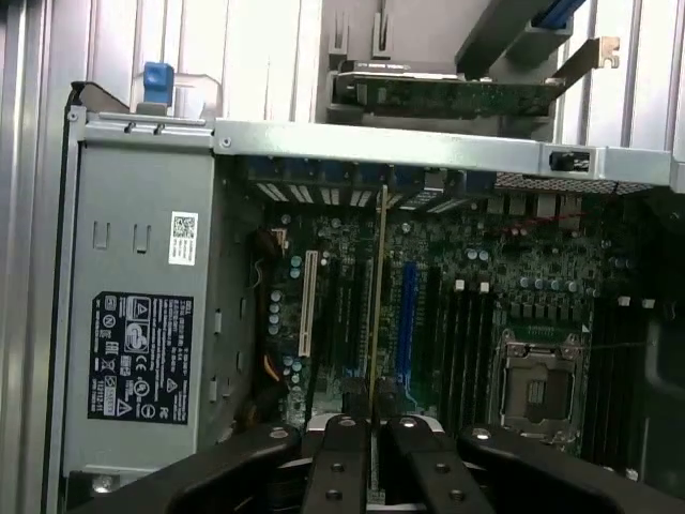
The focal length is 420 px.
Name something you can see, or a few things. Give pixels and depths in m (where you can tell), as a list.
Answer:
- processor socket (536, 376): 0.355 m
- ram (379, 301)

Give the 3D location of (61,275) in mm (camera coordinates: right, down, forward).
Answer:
(-139, 7, 207)

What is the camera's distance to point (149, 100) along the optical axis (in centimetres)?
21.1

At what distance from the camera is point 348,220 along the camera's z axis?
35.6 cm

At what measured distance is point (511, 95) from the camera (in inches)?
11.89

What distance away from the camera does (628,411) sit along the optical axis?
1.169ft

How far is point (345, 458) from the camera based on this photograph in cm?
8.8

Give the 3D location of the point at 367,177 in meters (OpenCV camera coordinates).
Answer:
(0.015, -0.049, 0.243)

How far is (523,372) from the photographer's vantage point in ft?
1.164

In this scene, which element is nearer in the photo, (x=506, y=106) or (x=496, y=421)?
(x=506, y=106)

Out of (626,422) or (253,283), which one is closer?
(253,283)

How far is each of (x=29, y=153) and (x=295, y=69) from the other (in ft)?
0.792

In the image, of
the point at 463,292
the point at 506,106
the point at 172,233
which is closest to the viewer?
the point at 172,233

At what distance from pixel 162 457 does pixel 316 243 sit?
197 millimetres

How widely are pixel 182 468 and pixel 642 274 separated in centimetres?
40.0

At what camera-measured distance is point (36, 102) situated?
0.360 meters

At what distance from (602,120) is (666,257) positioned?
131mm

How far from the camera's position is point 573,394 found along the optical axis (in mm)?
354
